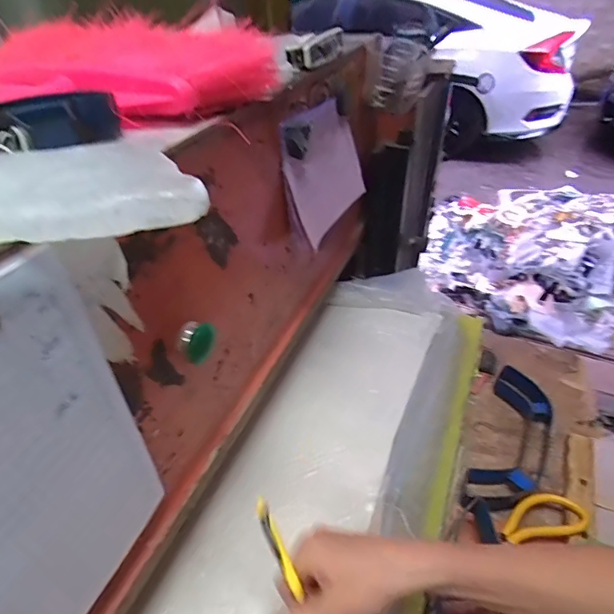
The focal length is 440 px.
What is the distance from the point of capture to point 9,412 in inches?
9.76

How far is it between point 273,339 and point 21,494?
0.370 m

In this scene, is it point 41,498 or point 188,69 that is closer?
point 41,498

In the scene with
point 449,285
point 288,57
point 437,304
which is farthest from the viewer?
point 449,285

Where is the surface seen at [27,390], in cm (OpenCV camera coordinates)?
(-16.3, 4.9, 25.7)

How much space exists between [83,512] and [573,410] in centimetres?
69.1

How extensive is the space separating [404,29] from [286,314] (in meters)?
0.656

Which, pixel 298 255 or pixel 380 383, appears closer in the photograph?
pixel 298 255

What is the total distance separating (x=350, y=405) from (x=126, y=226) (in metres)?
0.507

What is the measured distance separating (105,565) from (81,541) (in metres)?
0.054

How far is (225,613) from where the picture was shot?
46.4 cm

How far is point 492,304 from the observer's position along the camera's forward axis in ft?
7.437

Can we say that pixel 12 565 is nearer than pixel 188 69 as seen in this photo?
Yes

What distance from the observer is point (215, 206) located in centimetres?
40.5

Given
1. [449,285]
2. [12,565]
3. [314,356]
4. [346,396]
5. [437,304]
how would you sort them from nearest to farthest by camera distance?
1. [12,565]
2. [346,396]
3. [314,356]
4. [437,304]
5. [449,285]

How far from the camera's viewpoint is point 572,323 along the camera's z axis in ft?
7.272

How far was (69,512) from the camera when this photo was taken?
1.007ft

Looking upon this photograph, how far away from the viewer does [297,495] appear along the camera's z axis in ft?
1.851

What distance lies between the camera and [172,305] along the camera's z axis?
38.0cm

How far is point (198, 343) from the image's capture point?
402mm

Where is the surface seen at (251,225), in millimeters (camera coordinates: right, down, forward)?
(-60, -88, 475)

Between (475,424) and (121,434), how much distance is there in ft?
1.746

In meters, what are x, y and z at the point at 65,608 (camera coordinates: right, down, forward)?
(-0.174, 0.217, 0.321)
